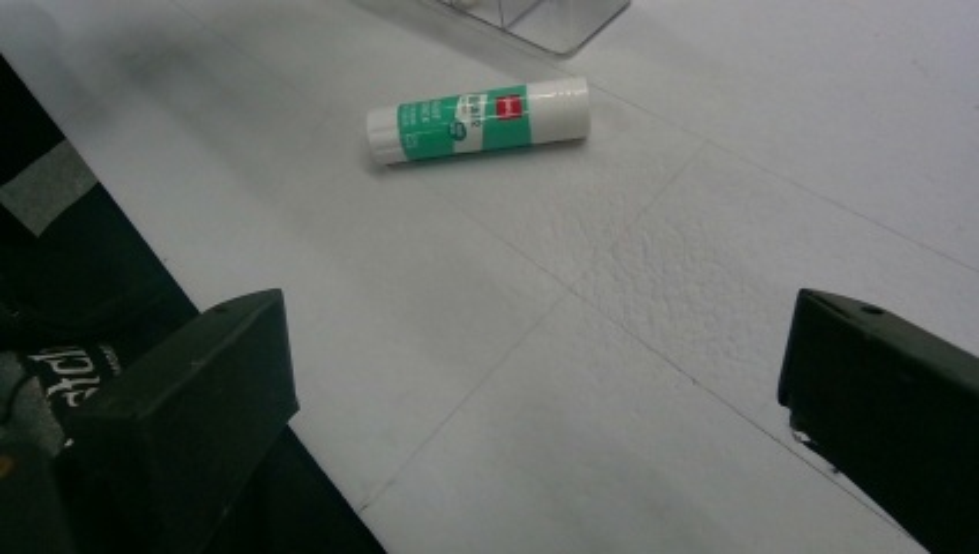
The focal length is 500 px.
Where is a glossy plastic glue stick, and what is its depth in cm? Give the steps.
Pixel: (525, 114)
Endpoints: (368, 136), (588, 106)
Apparent size = sqrt((588 - 368)**2 + (136 - 106)**2) = 222 px
Physical size ~ 9.5 cm
Depth = focal length * physical size / apparent size = 500 * 9.5 / 222 = 21.4 cm
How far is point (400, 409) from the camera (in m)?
0.181
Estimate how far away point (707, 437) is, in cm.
15.9
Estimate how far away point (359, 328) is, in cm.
19.9
